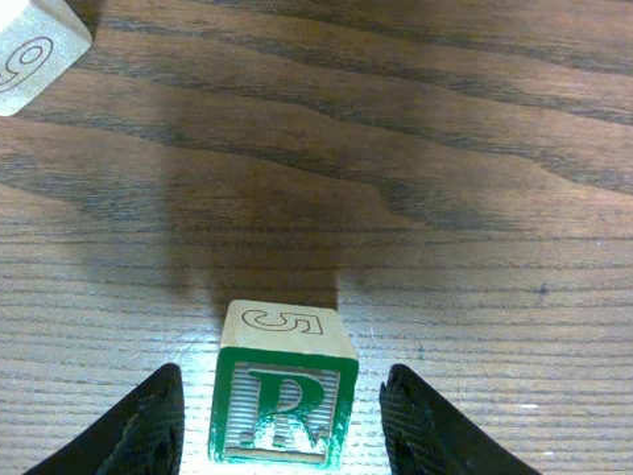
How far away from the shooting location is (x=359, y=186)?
0.376 feet

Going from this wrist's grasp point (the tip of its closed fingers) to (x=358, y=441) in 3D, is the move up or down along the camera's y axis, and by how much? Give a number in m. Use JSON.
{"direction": "down", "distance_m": 0.027}

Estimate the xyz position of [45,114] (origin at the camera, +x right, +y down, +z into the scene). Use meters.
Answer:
(-0.068, -0.031, 0.102)

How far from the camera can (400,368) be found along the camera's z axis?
94 millimetres

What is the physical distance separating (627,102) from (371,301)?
8.5 cm

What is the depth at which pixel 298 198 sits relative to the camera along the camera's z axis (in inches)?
4.46

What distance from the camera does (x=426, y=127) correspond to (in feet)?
0.374

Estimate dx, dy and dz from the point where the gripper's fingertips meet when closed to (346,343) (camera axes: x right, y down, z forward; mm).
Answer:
(16, -10, 1)

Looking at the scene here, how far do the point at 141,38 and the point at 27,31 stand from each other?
0.094 feet

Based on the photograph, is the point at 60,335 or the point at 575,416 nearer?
the point at 60,335

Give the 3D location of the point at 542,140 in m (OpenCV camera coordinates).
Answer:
(0.060, -0.026, 0.118)

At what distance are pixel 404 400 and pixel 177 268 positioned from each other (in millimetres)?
66

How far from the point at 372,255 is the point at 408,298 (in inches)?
0.64

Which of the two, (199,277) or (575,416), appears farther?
(575,416)

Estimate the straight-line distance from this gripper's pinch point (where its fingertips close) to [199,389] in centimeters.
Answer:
3.6

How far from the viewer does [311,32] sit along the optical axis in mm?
106

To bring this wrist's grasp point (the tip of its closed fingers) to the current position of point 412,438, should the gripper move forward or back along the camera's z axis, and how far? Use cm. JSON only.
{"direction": "back", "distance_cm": 2.5}

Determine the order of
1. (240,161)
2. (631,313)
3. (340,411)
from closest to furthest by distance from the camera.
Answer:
(340,411)
(240,161)
(631,313)

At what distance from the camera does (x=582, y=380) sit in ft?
0.436

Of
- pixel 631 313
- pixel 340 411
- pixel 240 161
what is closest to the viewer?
pixel 340 411

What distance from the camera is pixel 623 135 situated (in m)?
0.121

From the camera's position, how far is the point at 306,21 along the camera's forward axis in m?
0.106

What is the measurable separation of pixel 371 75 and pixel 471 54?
1.03 inches

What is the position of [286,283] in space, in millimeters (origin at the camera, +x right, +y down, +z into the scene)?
(-8, 12, 117)

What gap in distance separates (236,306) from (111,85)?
0.210ft

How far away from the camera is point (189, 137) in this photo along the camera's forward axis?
10.7cm

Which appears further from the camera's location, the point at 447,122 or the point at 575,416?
the point at 575,416
